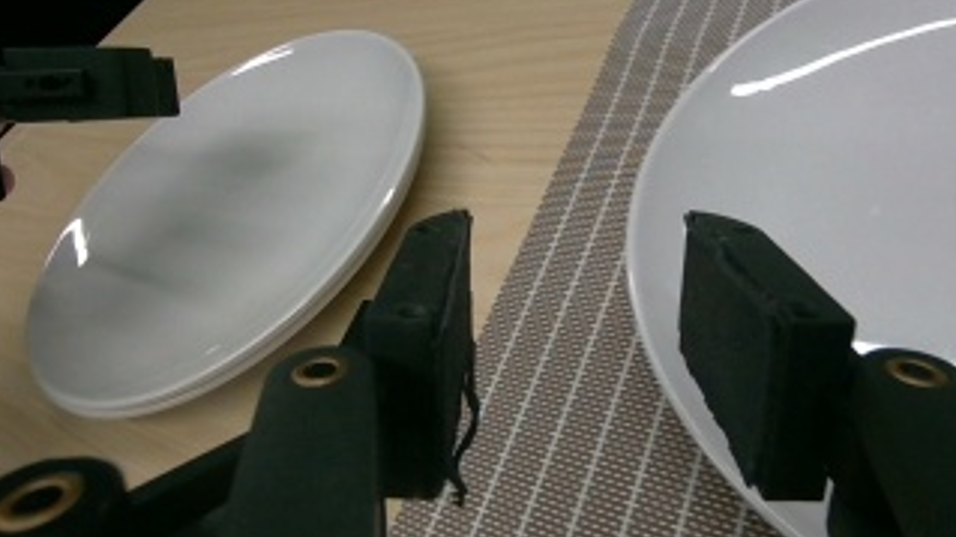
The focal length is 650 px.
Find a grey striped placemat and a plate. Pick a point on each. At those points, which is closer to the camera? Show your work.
Grey striped placemat: pixel (603, 499), depth ≈ 16.4 cm
Plate: pixel (232, 217), depth ≈ 30.4 cm
Depths: 16.4 < 30.4
Closer: grey striped placemat
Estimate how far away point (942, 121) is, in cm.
19.1
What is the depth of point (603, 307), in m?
0.199
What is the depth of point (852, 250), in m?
0.178
